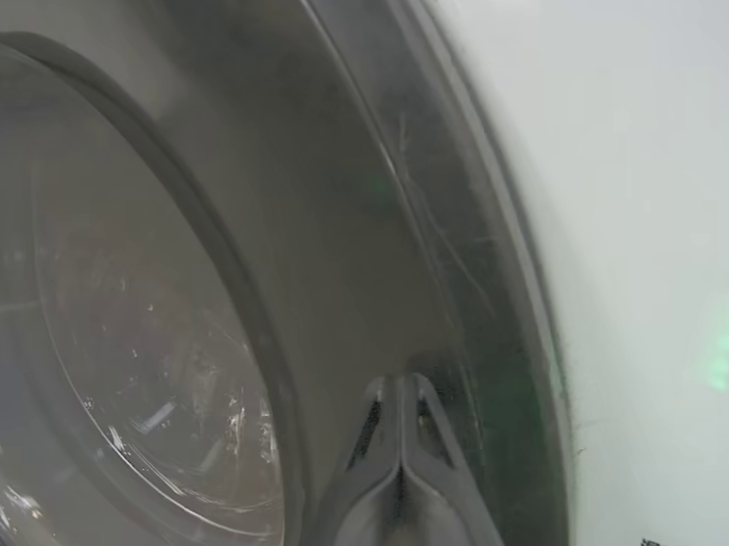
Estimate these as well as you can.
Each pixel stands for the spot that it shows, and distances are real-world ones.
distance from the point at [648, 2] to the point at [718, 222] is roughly 56 mm
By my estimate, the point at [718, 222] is 127 mm from the camera.
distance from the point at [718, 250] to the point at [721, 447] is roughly 59 mm
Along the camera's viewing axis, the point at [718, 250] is 128 mm out.
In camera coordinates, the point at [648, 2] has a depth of 128 mm.
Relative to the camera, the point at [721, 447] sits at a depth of 138 mm.
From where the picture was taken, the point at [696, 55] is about 125 mm away.
